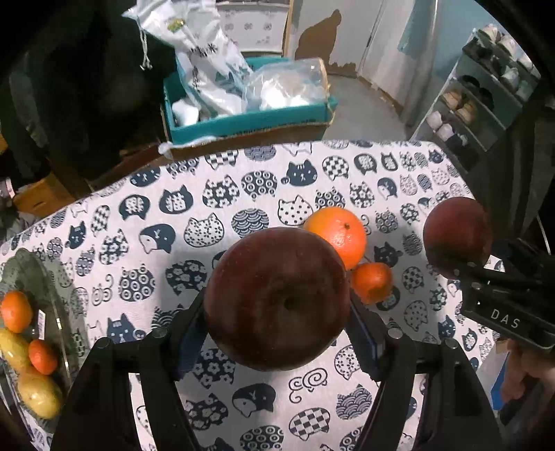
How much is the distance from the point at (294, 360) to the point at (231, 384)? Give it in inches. 4.7 in.
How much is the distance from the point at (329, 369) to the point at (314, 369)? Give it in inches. 0.6 in.
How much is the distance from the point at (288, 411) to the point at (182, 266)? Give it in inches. 6.8 in.
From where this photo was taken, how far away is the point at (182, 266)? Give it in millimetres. 190 mm.
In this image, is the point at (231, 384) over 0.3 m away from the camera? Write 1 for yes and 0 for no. 0
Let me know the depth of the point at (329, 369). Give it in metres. 0.172 m.
